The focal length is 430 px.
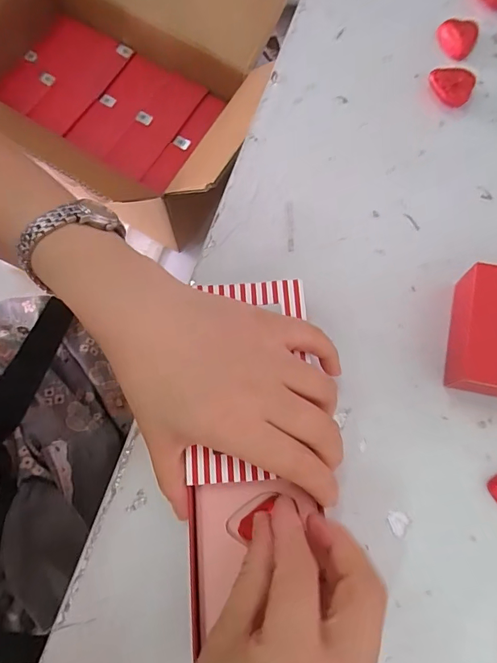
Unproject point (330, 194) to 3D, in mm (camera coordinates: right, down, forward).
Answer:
(60, -101, 314)

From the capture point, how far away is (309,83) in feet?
1.079

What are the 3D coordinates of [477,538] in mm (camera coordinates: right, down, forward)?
(144, 130, 268)

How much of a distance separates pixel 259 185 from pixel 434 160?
0.135 metres

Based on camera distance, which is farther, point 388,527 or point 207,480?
point 388,527

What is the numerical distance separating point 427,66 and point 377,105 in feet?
0.173

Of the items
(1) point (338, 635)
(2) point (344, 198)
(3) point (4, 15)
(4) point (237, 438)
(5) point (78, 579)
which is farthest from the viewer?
(3) point (4, 15)

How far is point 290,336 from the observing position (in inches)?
9.34

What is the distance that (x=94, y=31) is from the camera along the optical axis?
72.0cm

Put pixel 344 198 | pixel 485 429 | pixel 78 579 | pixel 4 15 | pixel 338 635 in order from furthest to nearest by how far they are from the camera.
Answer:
pixel 4 15 → pixel 344 198 → pixel 485 429 → pixel 78 579 → pixel 338 635

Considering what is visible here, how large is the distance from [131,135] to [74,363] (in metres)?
0.438

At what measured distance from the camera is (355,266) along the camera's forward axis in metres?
0.301

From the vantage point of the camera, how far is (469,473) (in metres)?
0.273

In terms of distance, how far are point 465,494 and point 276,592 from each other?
0.518 feet

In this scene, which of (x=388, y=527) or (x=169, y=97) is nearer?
(x=388, y=527)

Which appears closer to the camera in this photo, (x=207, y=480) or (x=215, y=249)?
(x=207, y=480)

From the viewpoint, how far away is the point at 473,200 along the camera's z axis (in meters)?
0.316

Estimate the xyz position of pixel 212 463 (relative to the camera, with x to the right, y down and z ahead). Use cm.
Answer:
(-2.0, 7.2, 23.4)

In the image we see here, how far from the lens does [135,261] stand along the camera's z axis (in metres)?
0.232

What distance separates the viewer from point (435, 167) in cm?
32.1

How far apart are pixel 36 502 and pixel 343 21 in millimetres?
460

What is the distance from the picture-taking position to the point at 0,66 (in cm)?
72.7

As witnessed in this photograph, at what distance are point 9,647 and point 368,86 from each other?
52.6 cm
